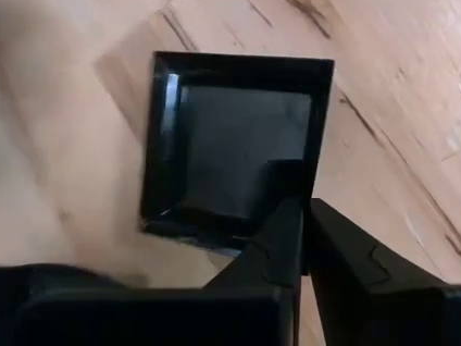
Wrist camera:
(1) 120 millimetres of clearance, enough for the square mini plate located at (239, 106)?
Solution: yep
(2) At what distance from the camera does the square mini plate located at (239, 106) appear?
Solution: 5.0 inches
